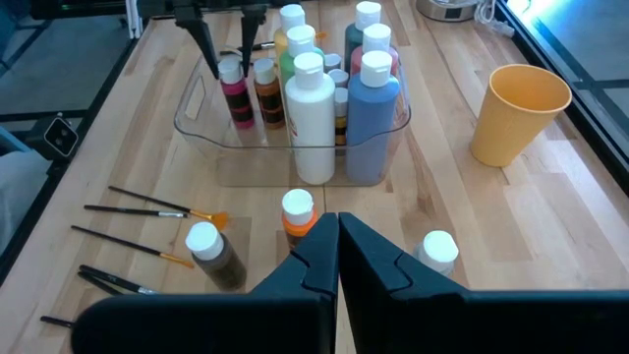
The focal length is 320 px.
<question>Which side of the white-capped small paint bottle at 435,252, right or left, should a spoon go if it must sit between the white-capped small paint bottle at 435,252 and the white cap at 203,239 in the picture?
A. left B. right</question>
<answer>A. left</answer>
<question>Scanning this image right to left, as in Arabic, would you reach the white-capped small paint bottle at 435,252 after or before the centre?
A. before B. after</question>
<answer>A. before</answer>
